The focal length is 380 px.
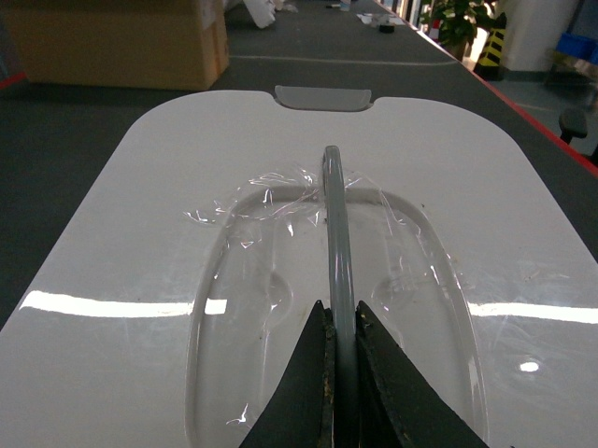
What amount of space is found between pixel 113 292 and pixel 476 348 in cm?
13.3

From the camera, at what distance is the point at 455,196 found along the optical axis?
18.9 centimetres

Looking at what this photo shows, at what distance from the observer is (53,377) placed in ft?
0.391

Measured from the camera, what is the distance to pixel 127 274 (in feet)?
0.479

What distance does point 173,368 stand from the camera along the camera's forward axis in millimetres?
124

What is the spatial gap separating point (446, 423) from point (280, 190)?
13.7 cm

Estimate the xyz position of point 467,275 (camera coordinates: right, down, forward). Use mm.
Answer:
(64, 17, 152)

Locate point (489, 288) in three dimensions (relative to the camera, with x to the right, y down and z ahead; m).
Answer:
(0.071, 0.022, 0.147)

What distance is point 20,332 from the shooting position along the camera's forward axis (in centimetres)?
13.3

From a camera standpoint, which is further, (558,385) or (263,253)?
(263,253)

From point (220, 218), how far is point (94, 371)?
77mm

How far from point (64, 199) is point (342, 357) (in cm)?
59.7

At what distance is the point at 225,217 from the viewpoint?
17.1cm

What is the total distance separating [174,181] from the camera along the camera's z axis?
188 millimetres

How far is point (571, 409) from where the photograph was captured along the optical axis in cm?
11.9

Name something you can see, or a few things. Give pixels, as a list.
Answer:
- brown cardboard carton [117, 41]

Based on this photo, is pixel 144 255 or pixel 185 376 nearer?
pixel 185 376

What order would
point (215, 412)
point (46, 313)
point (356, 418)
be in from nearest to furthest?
point (356, 418), point (215, 412), point (46, 313)
